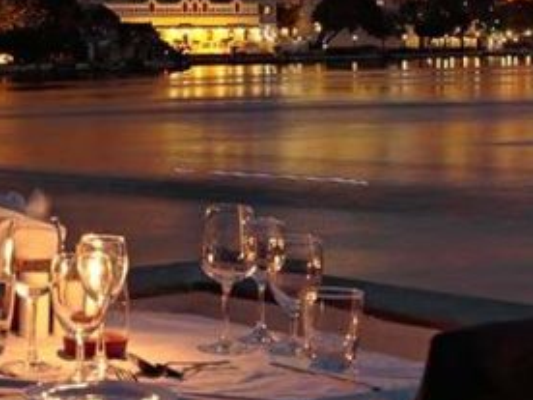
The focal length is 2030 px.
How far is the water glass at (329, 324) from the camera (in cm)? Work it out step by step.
Edge pixels: (333, 286), (333, 372)
Physical span ≈ 15.6 cm
Apparent span = 372 − 286 = 86 px
Distance from the camera = focal length × physical span / apparent span = 2030 × 15.6 / 86 = 368.2 cm
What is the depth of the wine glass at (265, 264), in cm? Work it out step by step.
Edge pixels: (269, 217), (258, 346)
Physical span ≈ 24.9 cm
Apparent span = √((269 − 258)² + (346 − 217)²) = 129 px
Distance from the camera = focal length × physical span / apparent span = 2030 × 24.9 / 129 = 391.8 cm
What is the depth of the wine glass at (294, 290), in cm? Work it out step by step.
Edge pixels: (317, 236), (287, 351)
Physical span ≈ 22.1 cm
Apparent span = √((317 − 287)² + (351 − 236)²) = 119 px
Distance from the camera = focal length × physical span / apparent span = 2030 × 22.1 / 119 = 377.0 cm
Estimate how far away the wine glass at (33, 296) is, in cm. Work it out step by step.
Edge pixels: (36, 221), (36, 370)
Physical span ≈ 28.5 cm
Apparent span = 370 − 221 = 149 px
Distance from the camera = focal length × physical span / apparent span = 2030 × 28.5 / 149 = 388.3 cm
